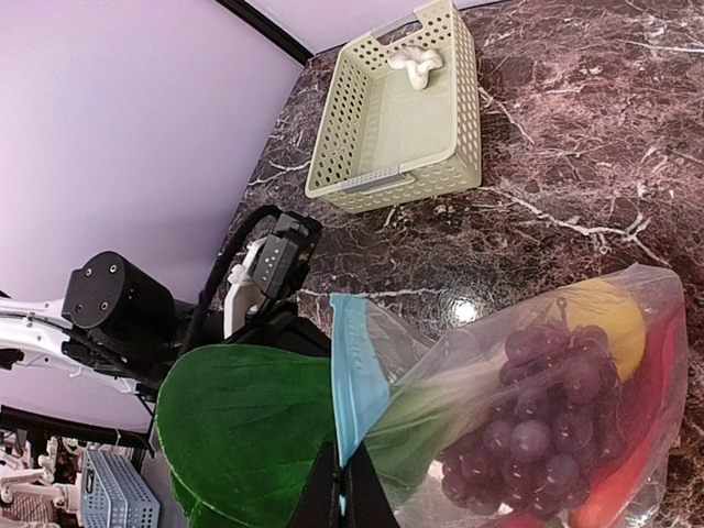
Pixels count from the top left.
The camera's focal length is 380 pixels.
Prompt: Hey, which is nearer the camera, pixel x=186, y=42 or pixel x=574, y=221?
Response: pixel x=574, y=221

Prompt: I'd like the distance from the camera to pixel x=15, y=305.
Response: 0.291 m

Prompt: Give me the depth of pixel x=535, y=292.
Response: 0.315 m

Prompt: How far from the camera would you say pixel x=521, y=69 is?
Response: 0.395 m

Prompt: Give the depth of pixel x=33, y=184 relative to the camera.
Response: 0.519 m

Prompt: What's the 3D distance pixel x=535, y=292 to pixel x=33, y=184?
Response: 0.790 m

